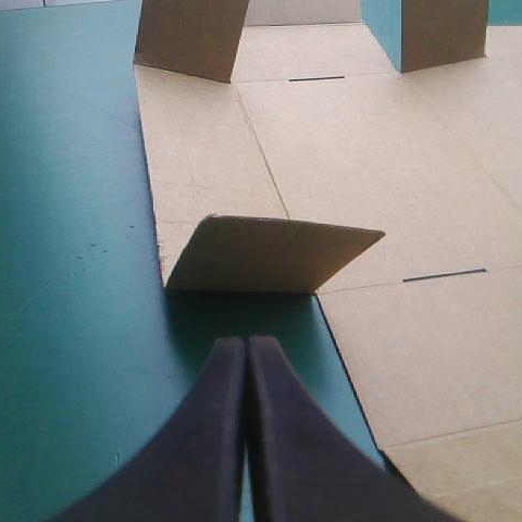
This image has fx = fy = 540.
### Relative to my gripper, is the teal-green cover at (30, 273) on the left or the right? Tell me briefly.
For the teal-green cover at (30, 273), it's left.

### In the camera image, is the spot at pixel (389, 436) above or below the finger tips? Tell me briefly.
The spot at pixel (389, 436) appears below the finger tips in the camera image.

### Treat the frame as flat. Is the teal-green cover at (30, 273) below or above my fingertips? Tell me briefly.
In the frame, the teal-green cover at (30, 273) is above the fingertips.

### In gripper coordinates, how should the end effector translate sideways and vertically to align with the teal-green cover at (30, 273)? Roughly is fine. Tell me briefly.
Shift 131mm left and 69mm down.

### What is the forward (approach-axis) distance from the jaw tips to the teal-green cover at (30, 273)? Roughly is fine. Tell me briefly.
It's 203mm.

